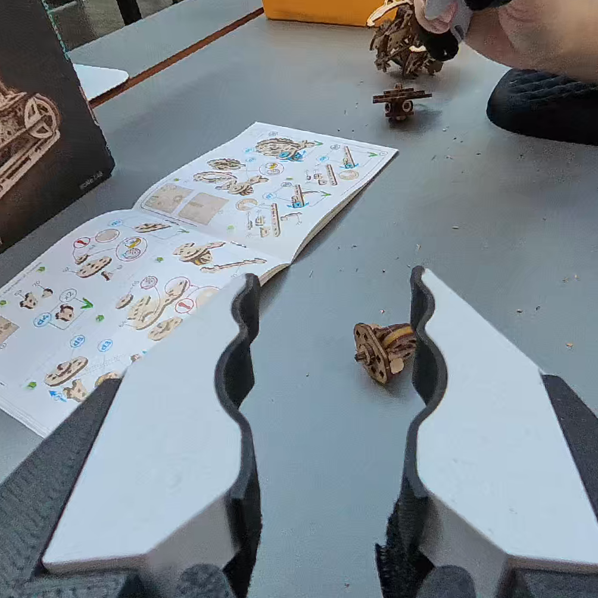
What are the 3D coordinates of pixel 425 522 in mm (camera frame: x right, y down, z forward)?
(19, 33, 68)

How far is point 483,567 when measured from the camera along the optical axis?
6.1 centimetres

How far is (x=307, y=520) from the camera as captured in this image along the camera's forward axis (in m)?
0.184

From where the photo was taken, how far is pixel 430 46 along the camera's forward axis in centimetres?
33.6

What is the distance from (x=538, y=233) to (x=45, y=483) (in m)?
0.294

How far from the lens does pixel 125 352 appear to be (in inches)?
10.05

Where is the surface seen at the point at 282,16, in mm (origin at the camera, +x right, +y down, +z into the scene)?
(-17, -377, 668)

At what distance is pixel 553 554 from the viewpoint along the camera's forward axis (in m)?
0.059

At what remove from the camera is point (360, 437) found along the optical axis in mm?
206

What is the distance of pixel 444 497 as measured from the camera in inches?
2.64

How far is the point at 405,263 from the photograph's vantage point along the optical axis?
28.5 centimetres

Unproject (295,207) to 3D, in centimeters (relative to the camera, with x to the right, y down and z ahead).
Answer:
(0.0, -6.1, 33.0)

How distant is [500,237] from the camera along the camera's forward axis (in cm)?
29.1
